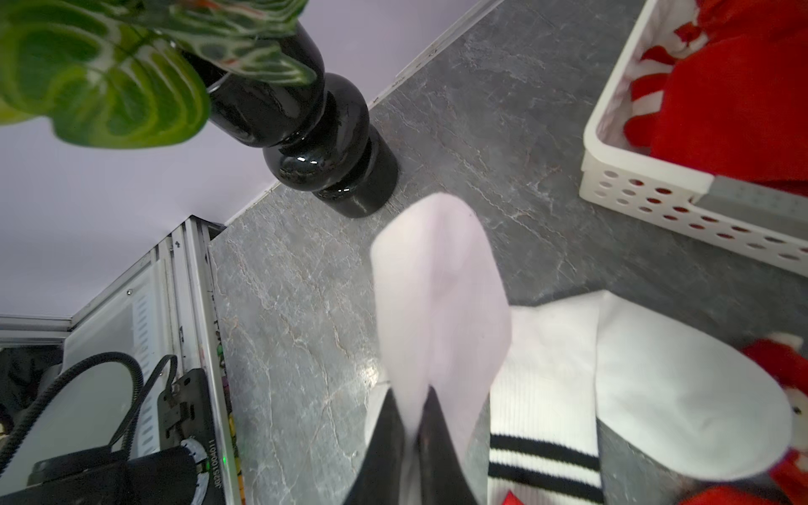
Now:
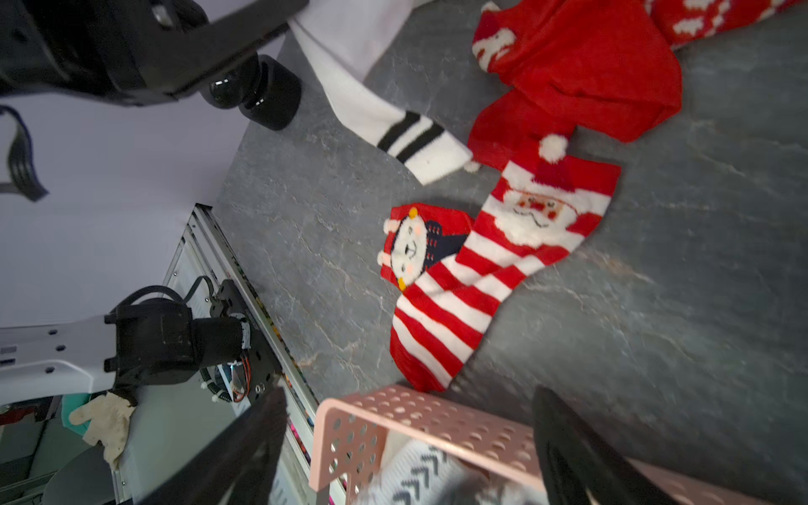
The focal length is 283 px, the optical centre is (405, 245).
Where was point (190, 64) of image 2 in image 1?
moved
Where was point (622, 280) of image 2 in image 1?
out of view
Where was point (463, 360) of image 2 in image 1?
out of view
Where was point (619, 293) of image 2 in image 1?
out of view
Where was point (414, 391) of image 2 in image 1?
out of view
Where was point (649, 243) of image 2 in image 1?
out of view
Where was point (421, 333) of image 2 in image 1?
out of view
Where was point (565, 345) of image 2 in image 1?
out of view
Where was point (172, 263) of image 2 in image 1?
[131, 270]
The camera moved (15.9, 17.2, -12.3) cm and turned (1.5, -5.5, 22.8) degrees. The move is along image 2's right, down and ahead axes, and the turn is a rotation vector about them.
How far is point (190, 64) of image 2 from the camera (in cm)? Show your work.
Match in image 1: it moved, so can't triangulate
Depth by eye ≈ 11.0 cm
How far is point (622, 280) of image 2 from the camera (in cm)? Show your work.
Match in image 1: out of view, so can't triangulate
Depth by eye ≈ 20.0 cm
